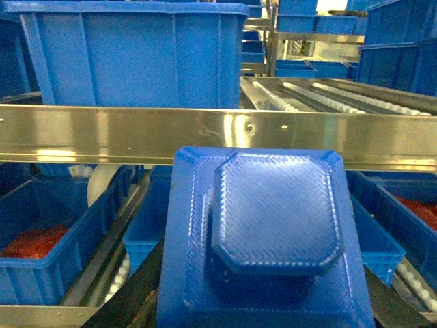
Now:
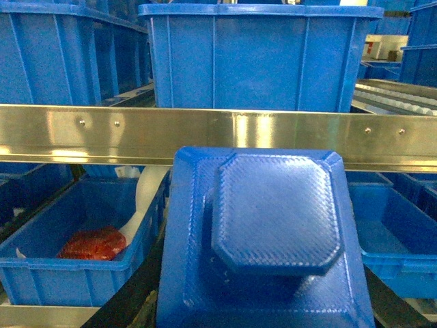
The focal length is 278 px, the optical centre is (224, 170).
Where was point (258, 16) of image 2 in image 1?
[123, 13]
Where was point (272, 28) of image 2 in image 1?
[139, 26]
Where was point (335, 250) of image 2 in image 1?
on the gripper
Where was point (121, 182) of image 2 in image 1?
[75, 180]
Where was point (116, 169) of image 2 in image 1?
[70, 168]
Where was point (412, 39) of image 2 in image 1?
[366, 38]
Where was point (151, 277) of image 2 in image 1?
on the gripper
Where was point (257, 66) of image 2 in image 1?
[132, 64]
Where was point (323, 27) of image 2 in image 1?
[191, 25]
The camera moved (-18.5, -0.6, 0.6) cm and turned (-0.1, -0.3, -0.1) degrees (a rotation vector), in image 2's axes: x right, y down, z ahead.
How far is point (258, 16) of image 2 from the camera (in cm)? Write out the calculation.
Match in image 1: (123, 13)
Lens distortion: small
Without the rotation = (123, 13) rotated by (0.1, 0.3, 0.1) degrees = (125, 12)
Disparity in x = 125 - 258 = -133 px
Pixels from centre = 125 - 224 = -99 px
Depth = (focal length · move right - pixels from centre · move ahead) / disparity = (278 · (-18.5) - (-99) · 0.6) / (-133) = (-5143 - (-59.4)) / (-133) = -5083.6 / (-133) = 38.2 cm
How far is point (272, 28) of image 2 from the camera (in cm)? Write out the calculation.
Match in image 1: (139, 26)
Lens distortion: small
Without the rotation = (139, 26) rotated by (0.1, 0.3, 0.1) degrees = (141, 25)
Disparity in x = 141 - 272 = -131 px
Pixels from centre = 141 - 224 = -83 px
Depth = (focal length · move right - pixels from centre · move ahead) / disparity = (278 · (-18.5) - (-83) · 0.6) / (-131) = (-5143 - (-49.8)) / (-131) = -5093.2 / (-131) = 38.9 cm
